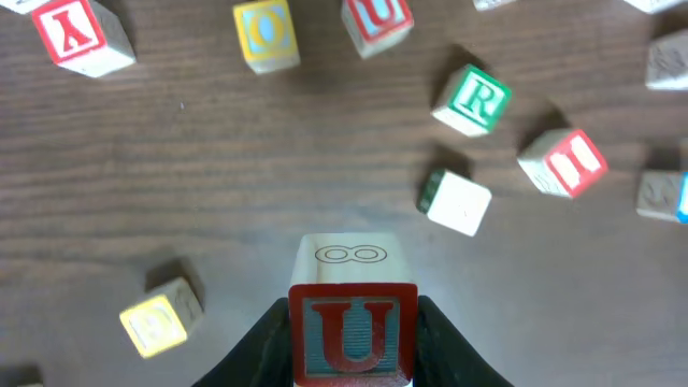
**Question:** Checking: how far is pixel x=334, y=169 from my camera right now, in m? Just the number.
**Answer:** 0.231

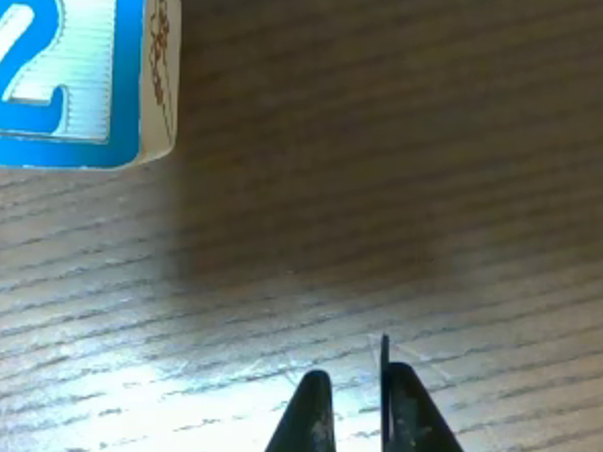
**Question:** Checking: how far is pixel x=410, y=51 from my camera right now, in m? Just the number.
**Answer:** 0.118

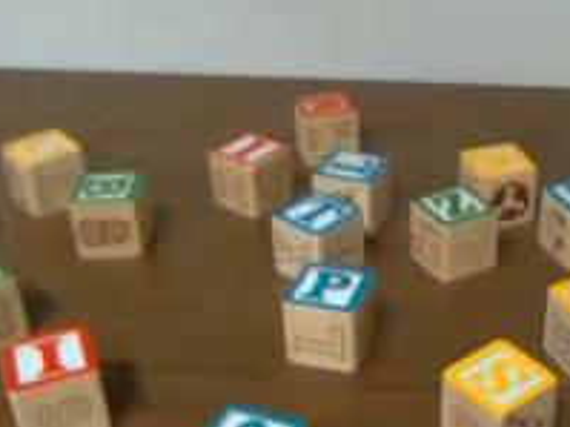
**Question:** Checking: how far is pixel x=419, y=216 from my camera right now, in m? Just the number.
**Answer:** 0.411

